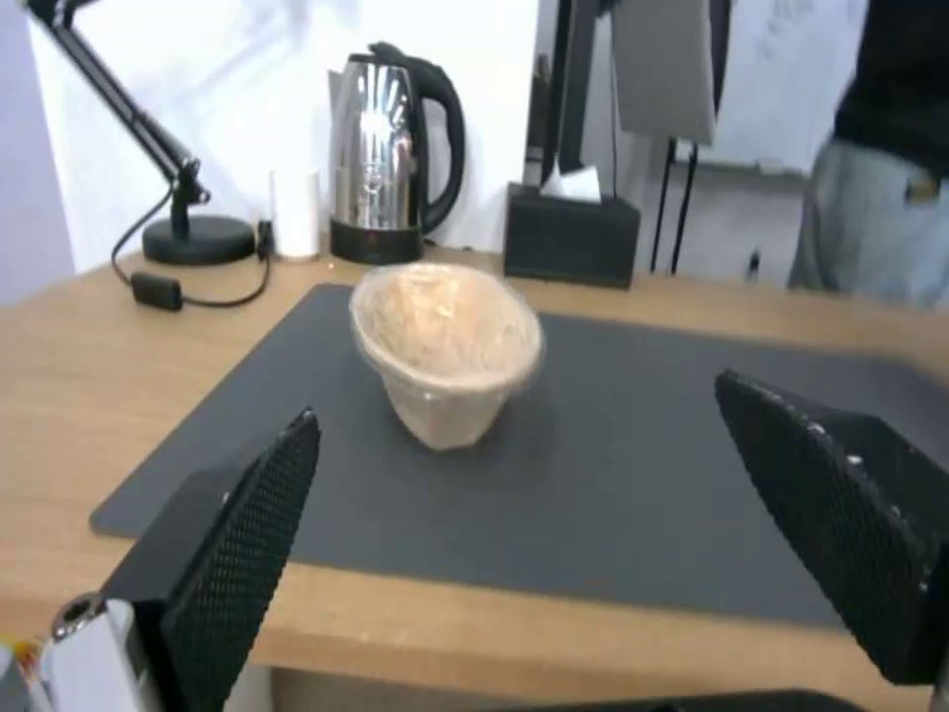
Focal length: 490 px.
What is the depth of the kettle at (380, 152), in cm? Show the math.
Actual size ~ 19.9 cm
Endpoints: (331, 150), (464, 157)
Size in pixels = sqrt((464 - 331)**2 + (157 - 150)**2) = 133 px
Distance from the camera = focal length * actual size / size in pixels = 490 * 19.9 / 133 = 73.3 cm
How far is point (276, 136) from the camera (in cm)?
83.2
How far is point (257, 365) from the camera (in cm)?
44.3
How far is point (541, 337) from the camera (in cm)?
36.5
